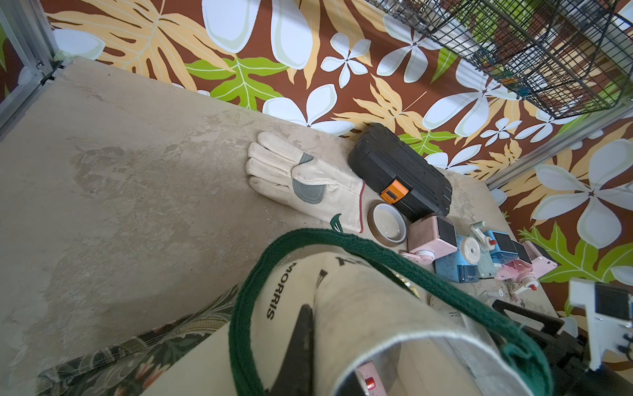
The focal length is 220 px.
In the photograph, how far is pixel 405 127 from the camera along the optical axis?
0.58 m

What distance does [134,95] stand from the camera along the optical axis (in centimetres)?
37.8

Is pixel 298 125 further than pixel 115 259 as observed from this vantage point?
Yes

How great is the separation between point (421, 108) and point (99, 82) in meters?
0.63

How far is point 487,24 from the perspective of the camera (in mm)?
397

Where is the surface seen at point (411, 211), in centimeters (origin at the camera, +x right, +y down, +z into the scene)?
(21.0, 3.2, 48.5)

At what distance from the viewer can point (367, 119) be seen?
54.9 centimetres

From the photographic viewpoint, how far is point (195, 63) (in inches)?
16.12

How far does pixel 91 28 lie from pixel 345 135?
500 millimetres

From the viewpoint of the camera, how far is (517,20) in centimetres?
40.1

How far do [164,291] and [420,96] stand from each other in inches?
22.96

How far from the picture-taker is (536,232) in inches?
27.45

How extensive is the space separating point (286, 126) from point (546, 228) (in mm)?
826

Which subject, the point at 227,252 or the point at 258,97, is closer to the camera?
the point at 227,252

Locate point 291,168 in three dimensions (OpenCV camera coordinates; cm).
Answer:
(-4.5, -4.9, 42.6)

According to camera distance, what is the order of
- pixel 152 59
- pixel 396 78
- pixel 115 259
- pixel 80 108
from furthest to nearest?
pixel 396 78, pixel 152 59, pixel 80 108, pixel 115 259

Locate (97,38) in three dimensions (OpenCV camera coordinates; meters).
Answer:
(-0.358, -0.242, 0.364)

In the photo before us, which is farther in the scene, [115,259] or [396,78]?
[396,78]

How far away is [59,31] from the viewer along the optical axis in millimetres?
351

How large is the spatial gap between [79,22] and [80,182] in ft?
0.84

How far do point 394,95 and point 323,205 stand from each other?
0.961 ft

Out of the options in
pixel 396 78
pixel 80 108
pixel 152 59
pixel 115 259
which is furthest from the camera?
pixel 396 78

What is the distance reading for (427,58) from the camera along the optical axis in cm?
44.0
